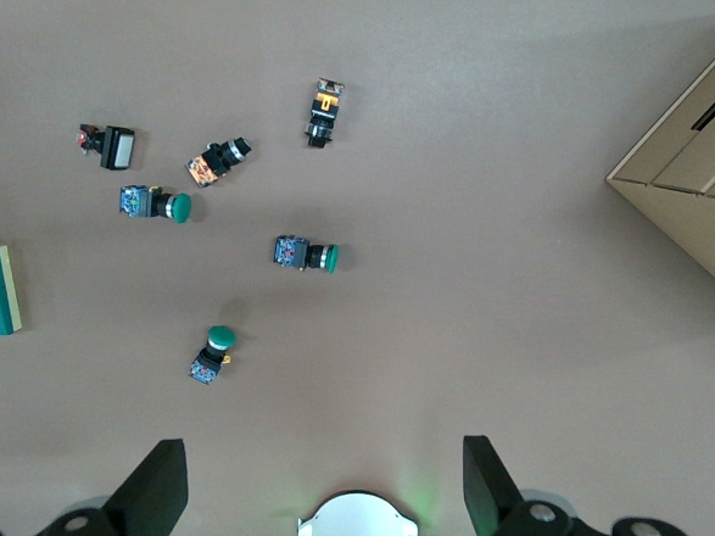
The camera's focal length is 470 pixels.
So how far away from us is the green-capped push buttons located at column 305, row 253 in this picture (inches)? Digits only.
23.5
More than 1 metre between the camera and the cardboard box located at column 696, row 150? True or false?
false
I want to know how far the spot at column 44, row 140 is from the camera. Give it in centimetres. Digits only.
58.7
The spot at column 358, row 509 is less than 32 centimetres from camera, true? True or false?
false
